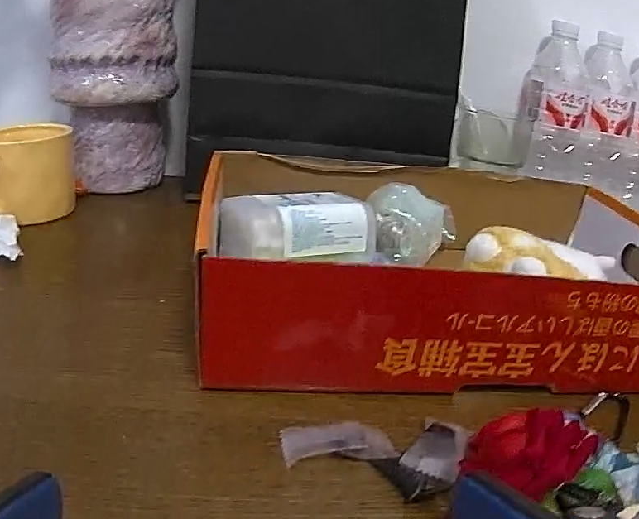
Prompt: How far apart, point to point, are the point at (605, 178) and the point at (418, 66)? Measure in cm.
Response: 29.3 centimeters

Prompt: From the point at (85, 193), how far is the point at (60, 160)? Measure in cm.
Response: 9.0 centimeters

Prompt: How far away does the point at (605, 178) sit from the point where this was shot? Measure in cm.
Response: 69.4 centimeters

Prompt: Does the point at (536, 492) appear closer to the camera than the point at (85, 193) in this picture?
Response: yes

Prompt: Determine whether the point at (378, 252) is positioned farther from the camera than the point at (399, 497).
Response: yes

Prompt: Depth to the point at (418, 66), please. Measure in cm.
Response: 56.8 centimeters

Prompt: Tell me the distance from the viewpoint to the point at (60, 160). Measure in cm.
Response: 50.8 centimeters

